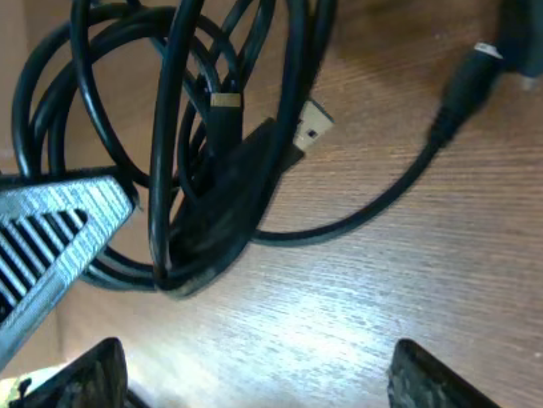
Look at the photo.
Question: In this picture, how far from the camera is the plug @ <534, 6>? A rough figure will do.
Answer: 15 cm

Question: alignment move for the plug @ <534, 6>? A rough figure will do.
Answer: 10 cm right and 7 cm up

